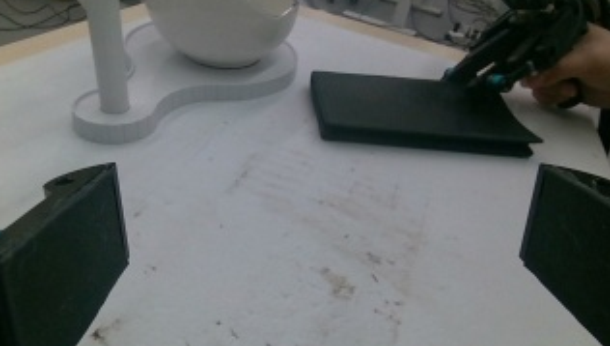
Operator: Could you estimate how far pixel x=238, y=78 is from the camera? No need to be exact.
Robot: 37 centimetres
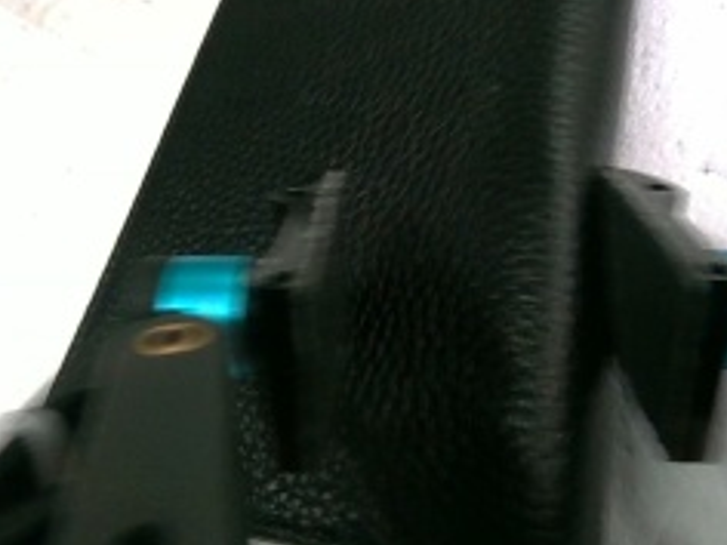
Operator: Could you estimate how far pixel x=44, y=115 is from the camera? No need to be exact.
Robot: 20 centimetres
